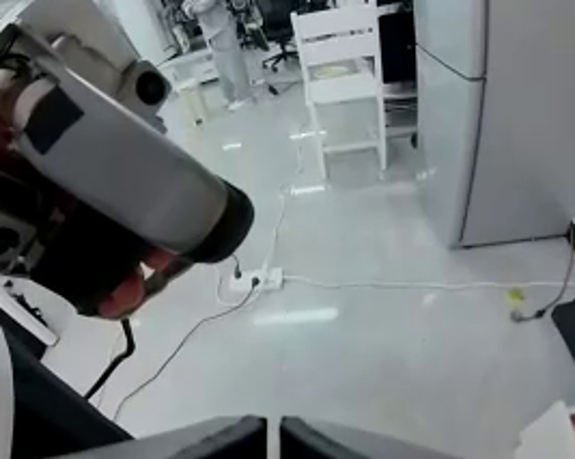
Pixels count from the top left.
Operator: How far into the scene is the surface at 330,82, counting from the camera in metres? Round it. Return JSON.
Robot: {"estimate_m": 1.80}
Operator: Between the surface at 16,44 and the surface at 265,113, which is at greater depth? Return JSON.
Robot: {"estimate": "surface at 265,113"}
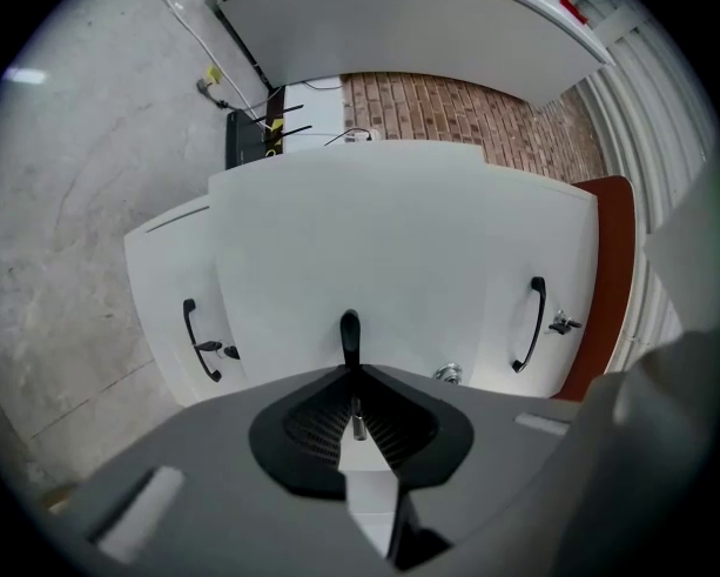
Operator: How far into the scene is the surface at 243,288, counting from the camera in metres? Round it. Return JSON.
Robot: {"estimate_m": 0.12}
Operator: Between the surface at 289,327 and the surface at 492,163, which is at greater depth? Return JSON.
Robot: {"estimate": "surface at 492,163"}
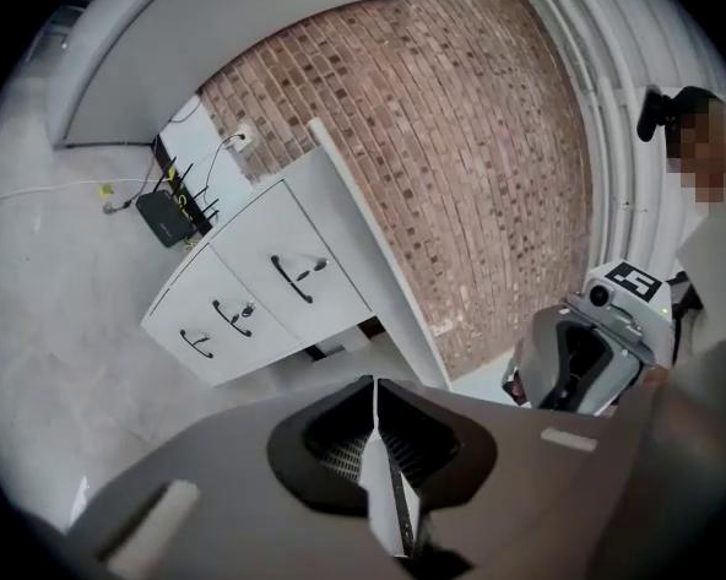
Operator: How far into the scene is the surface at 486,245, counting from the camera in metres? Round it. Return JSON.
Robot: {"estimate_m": 0.97}
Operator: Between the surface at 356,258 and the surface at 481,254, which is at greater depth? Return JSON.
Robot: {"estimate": "surface at 481,254"}
